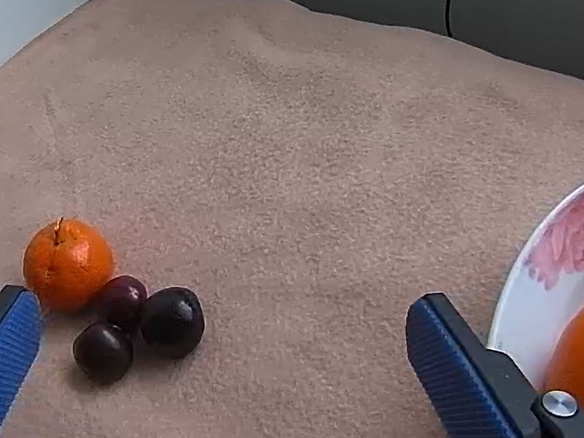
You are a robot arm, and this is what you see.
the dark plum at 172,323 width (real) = 1.0 inches
